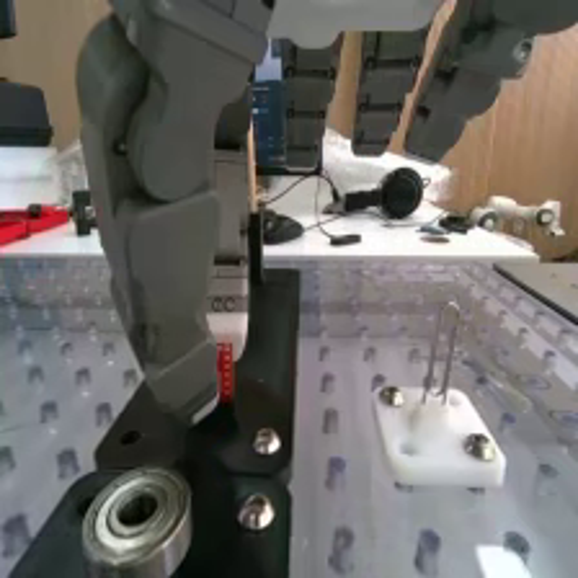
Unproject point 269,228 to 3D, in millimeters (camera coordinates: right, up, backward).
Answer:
(-44, 86, -679)

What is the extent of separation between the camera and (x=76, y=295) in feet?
0.868

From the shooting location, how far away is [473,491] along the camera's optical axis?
4.55 inches

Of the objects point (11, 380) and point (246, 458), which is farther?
point (11, 380)

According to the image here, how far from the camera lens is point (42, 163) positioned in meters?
1.116

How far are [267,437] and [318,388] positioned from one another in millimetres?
47

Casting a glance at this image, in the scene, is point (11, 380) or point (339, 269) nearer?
point (11, 380)

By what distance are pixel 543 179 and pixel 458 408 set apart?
9.493 ft

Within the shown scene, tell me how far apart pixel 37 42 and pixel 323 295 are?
304.6 cm

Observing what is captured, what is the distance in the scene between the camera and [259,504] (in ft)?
0.328

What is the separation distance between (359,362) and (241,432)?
0.079 m

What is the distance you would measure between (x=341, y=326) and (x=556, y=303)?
0.163 metres

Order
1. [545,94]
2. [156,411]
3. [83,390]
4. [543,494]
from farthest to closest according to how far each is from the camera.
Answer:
1. [545,94]
2. [83,390]
3. [156,411]
4. [543,494]

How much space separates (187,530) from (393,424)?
81mm

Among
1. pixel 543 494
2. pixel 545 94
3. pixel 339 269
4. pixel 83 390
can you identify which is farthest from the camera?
pixel 545 94

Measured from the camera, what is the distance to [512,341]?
20.3cm

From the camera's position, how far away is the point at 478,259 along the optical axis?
609 mm

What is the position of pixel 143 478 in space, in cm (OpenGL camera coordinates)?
(-3.7, -3.5, -8.6)

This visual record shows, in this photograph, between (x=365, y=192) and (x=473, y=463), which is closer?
(x=473, y=463)

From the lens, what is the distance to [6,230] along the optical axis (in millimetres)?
684

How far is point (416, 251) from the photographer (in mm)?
636

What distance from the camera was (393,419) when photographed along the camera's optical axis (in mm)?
135

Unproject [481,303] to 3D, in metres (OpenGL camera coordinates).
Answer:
(0.135, -0.008, -0.252)
